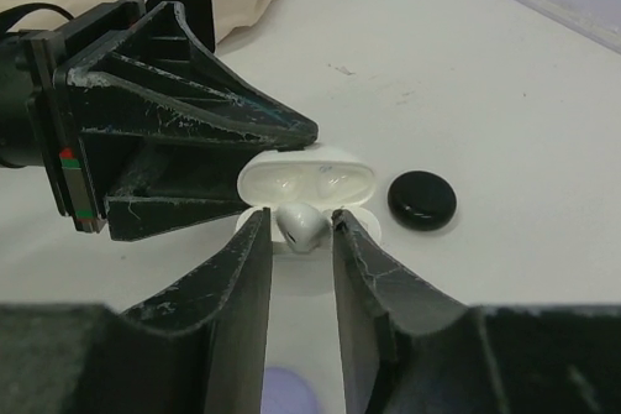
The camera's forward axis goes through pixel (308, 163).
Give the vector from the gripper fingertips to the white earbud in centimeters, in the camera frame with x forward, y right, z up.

(0.2, 0.0, -0.2)

